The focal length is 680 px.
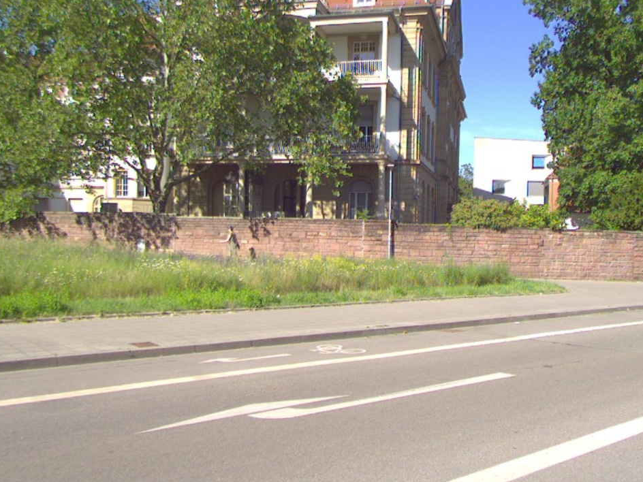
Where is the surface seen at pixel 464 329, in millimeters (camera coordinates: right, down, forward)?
(2753, 1647, 13010)

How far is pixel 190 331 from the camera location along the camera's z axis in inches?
429

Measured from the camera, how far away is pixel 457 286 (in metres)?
19.3

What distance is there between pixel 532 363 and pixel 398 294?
8.19 m

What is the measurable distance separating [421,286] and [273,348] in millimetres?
8935

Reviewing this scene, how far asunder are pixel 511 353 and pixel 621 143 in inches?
1096

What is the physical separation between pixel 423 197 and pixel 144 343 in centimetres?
3785

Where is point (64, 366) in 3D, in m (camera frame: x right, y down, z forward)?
(-3.22, 1.52, 8.47)

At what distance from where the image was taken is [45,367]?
8373mm

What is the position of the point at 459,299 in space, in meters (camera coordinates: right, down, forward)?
(3.57, 1.47, 17.44)

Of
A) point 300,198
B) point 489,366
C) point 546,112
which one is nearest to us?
point 489,366

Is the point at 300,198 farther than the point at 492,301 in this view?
Yes

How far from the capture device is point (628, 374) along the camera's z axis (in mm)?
8351

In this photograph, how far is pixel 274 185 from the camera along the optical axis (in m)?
44.7

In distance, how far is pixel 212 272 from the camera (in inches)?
624

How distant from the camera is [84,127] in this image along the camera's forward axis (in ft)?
104

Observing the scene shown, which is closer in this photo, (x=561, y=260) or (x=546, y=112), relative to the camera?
(x=561, y=260)

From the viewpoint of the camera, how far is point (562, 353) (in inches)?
394

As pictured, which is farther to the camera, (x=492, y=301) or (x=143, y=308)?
(x=492, y=301)

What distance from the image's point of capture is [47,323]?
1104 centimetres

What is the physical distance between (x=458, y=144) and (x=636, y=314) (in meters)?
50.8

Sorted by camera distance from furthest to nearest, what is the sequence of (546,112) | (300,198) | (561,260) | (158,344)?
(300,198), (546,112), (561,260), (158,344)

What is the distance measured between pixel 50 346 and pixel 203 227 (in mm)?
22995
